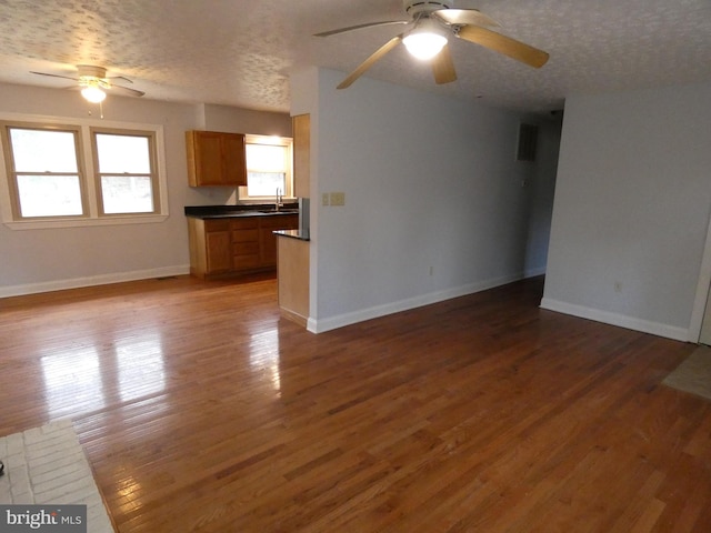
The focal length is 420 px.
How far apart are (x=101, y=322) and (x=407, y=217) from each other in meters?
3.22

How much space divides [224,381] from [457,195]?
333cm

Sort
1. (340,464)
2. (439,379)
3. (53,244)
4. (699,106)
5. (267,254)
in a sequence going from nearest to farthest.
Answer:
1. (340,464)
2. (439,379)
3. (699,106)
4. (53,244)
5. (267,254)

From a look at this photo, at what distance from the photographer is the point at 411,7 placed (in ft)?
6.33

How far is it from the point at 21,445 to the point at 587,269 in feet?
16.0

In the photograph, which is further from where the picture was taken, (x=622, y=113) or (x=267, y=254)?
(x=267, y=254)

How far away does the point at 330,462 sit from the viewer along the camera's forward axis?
2.15m

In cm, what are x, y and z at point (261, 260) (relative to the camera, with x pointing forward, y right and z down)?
(624, -139, -9)

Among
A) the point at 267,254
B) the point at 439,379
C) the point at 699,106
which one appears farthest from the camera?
the point at 267,254

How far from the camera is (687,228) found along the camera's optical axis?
381cm

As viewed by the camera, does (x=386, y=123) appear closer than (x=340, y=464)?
No

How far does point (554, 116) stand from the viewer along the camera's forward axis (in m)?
5.71

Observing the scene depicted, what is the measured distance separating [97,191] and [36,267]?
3.72 ft

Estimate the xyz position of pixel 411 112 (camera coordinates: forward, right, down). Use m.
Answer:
(4.27, 0.57, -1.56)

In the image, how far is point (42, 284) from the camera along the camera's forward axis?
508cm

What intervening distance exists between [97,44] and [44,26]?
15.2 inches

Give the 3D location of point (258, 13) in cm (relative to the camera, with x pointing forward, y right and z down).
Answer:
(232, -54, -139)

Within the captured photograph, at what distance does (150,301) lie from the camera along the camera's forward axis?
15.8 ft

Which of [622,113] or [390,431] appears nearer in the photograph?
[390,431]

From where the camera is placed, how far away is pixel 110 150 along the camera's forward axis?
5355mm

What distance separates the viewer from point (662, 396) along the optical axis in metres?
2.87

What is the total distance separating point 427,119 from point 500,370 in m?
2.65

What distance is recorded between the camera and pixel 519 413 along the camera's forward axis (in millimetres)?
2635
